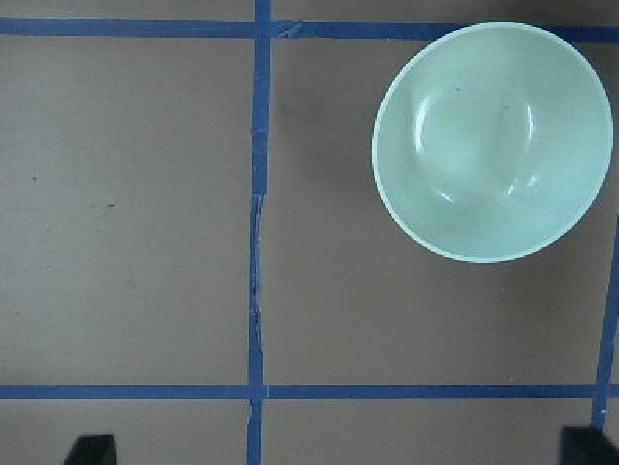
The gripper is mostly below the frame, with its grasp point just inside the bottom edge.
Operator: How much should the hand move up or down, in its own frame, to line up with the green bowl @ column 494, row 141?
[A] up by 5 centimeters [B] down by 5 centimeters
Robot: A
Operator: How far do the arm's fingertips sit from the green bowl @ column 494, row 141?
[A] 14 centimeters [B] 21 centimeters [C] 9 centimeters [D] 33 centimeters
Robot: D
